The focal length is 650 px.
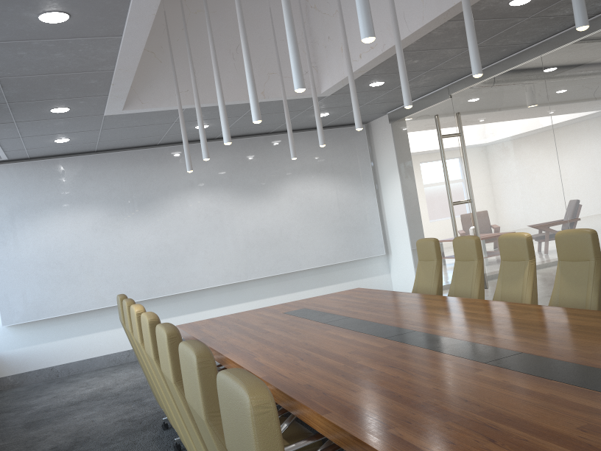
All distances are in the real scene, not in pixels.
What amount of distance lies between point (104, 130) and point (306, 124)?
3.72m

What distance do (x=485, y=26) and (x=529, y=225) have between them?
118 inches

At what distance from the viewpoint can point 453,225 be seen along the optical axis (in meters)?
9.82

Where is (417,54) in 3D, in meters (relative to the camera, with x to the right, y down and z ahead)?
(1.33, -1.95, 7.38)

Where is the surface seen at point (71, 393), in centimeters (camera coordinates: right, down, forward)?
(-315, 231, 910)

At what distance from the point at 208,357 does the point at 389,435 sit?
82 centimetres

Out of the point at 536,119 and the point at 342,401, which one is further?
the point at 536,119

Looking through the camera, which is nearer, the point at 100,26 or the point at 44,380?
the point at 100,26

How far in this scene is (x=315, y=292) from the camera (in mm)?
12013

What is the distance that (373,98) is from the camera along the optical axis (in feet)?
32.3

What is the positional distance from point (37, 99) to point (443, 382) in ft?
17.5

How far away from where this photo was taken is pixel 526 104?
8.16 meters

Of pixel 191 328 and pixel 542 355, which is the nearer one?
pixel 542 355

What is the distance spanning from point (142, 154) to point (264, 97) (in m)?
3.26

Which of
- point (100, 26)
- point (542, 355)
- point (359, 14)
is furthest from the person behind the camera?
point (100, 26)

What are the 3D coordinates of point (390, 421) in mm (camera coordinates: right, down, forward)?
(396, 858, 2869)

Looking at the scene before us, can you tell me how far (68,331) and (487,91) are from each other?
24.3 ft

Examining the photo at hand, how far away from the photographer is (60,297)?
10385 millimetres

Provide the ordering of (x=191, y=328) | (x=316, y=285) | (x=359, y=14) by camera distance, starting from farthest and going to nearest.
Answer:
1. (x=316, y=285)
2. (x=191, y=328)
3. (x=359, y=14)

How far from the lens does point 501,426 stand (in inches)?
101

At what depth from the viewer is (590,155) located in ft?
24.0

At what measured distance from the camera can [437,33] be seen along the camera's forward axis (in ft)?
21.7

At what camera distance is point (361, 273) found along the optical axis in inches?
486
